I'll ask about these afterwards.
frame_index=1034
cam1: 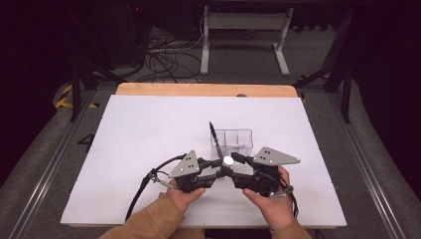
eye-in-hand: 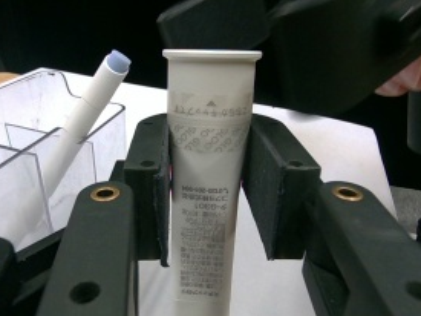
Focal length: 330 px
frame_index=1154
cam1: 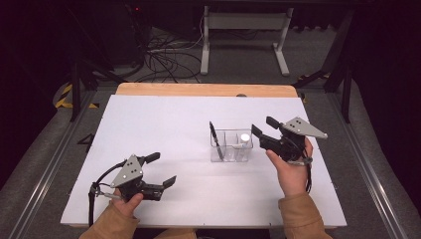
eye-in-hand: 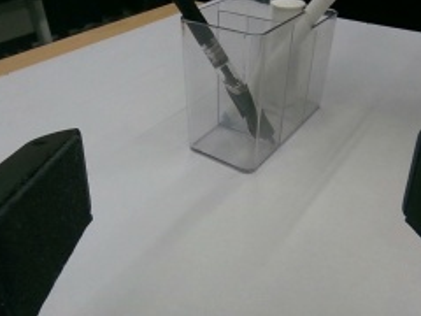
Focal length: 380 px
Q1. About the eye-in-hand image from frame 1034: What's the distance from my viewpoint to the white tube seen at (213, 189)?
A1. approx. 9 cm

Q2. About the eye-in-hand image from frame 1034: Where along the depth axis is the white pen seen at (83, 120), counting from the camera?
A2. approx. 16 cm

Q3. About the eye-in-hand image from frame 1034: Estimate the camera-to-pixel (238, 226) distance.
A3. approx. 25 cm

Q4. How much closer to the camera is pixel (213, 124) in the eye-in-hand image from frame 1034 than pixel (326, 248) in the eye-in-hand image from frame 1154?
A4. 14 cm

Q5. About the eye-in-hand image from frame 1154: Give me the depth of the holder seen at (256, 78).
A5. approx. 23 cm

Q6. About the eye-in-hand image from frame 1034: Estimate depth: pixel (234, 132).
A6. approx. 9 cm

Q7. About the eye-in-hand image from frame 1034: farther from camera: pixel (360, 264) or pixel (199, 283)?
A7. pixel (199, 283)

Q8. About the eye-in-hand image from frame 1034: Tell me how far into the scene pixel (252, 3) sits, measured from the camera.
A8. approx. 12 cm

